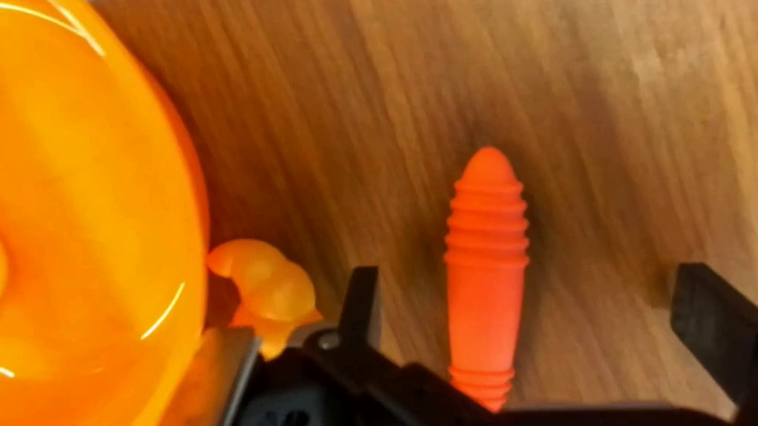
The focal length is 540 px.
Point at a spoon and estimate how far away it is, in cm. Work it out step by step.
Position in the image: (485, 283)
Edge pixels: (447, 279), (523, 279)
Size in the image = 523 - 447 = 76 px
Real size: about 2.2 cm
Distance from the camera = focal length * real size / size in the image = 540 * 2.2 / 76 = 15.6 cm
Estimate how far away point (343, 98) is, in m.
0.17
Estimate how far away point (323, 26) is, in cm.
16.2
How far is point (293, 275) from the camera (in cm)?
16.3
